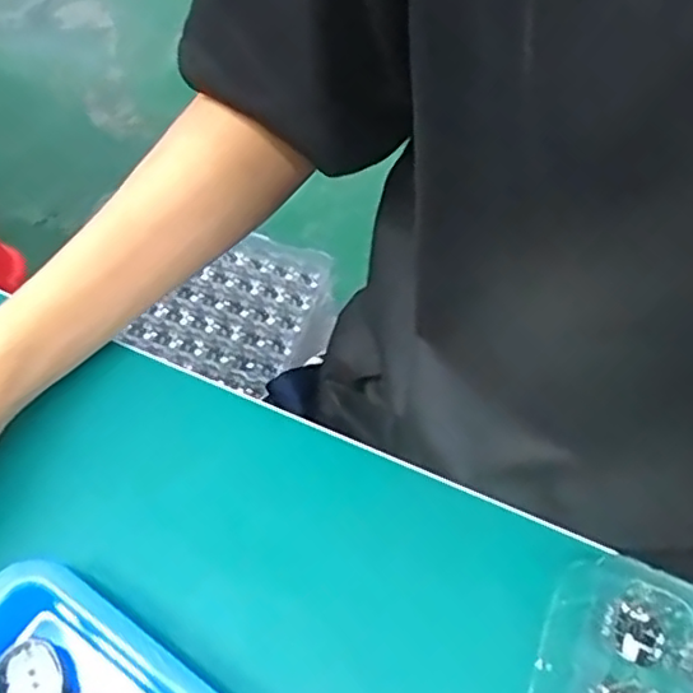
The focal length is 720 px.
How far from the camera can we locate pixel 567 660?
297 millimetres

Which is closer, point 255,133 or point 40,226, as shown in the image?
point 255,133

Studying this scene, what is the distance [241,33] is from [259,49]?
0.035 feet

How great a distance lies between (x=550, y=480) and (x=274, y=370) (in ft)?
1.56

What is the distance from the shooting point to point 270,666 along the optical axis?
0.31 metres

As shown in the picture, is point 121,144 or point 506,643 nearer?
point 506,643

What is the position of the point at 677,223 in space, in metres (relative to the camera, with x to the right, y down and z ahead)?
(0.088, -0.033, 0.196)

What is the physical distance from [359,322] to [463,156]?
0.23 m

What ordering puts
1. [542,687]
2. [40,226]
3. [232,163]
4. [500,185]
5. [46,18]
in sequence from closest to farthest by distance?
[500,185]
[542,687]
[232,163]
[40,226]
[46,18]

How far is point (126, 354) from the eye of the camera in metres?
0.37

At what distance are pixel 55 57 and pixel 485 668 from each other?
1.47 meters

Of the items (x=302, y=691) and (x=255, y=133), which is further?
(x=255, y=133)

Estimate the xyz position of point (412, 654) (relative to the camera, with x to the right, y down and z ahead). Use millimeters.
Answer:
(27, 127, 309)

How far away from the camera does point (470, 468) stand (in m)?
0.37

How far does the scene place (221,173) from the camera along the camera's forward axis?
0.36 metres

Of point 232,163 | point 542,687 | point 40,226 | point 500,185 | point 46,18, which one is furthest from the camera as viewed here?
point 46,18

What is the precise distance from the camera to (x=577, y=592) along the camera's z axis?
31.0cm

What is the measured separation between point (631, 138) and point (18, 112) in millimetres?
1387

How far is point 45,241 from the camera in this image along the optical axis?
1232 millimetres

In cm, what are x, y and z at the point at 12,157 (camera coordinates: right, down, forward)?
(-60.0, -34.0, 126.0)

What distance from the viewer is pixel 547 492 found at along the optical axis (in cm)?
35.1

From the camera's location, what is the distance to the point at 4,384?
312mm

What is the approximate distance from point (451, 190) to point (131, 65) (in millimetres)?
1329
